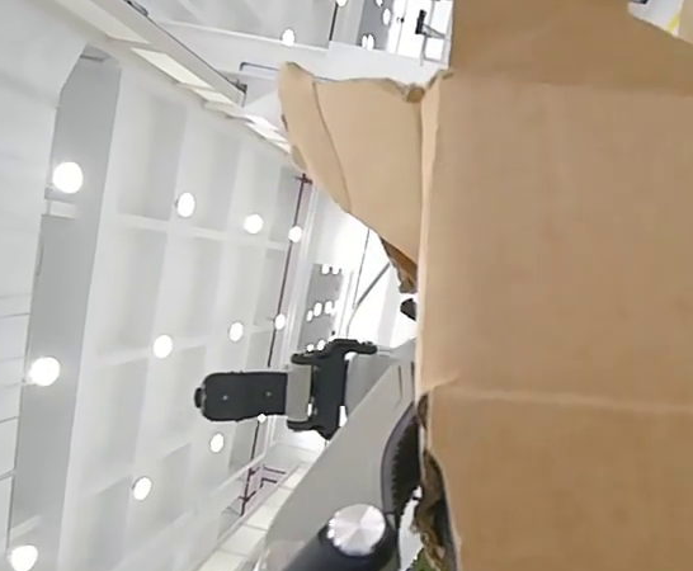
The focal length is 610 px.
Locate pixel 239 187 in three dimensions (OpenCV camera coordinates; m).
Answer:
(-1.129, -1.036, 6.877)

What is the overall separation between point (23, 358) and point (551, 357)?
17.834 feet

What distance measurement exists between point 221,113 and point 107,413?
296.2 cm

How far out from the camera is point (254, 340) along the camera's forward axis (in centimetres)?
731.5

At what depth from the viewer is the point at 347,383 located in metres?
0.29

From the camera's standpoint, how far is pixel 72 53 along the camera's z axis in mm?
5075

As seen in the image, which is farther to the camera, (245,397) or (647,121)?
(245,397)

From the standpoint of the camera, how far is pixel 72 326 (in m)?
5.13

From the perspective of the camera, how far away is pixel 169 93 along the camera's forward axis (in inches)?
220.79

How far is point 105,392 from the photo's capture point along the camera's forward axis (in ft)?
18.34

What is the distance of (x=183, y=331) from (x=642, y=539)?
21.528ft

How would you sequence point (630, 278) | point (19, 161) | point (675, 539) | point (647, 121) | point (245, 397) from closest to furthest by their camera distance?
point (675, 539) → point (630, 278) → point (647, 121) → point (245, 397) → point (19, 161)

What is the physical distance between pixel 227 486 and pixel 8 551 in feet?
8.21

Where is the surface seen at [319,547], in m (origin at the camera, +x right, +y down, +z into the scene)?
(-0.004, 0.035, 0.079)

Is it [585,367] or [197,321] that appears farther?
[197,321]

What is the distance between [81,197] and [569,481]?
559.5 cm

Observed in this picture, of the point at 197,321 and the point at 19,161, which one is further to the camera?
the point at 197,321

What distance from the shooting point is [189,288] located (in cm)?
643.1

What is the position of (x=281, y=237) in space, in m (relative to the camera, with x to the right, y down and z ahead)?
(-0.789, -0.572, 7.695)

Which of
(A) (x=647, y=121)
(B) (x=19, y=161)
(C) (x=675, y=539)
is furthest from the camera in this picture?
(B) (x=19, y=161)

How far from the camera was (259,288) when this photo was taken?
7.34m

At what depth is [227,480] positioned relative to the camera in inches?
275.03

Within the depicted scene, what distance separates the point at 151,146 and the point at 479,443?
5989mm
